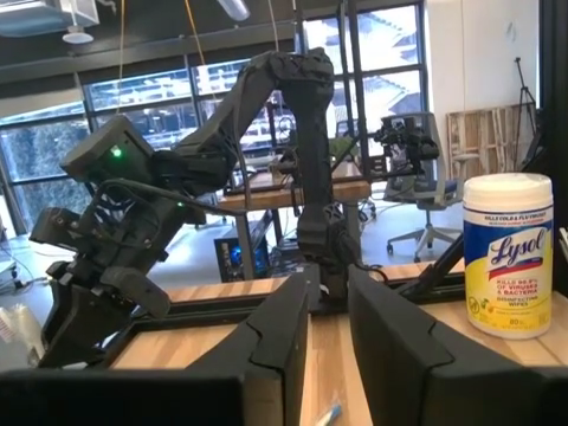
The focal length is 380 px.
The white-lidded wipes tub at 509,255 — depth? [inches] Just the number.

18.8

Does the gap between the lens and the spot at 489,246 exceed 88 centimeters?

No

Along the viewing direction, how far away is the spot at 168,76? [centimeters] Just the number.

461.0

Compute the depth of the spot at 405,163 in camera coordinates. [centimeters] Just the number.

198.1

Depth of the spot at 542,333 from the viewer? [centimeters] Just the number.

50.3

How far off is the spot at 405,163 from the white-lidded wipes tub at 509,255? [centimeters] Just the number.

157.4

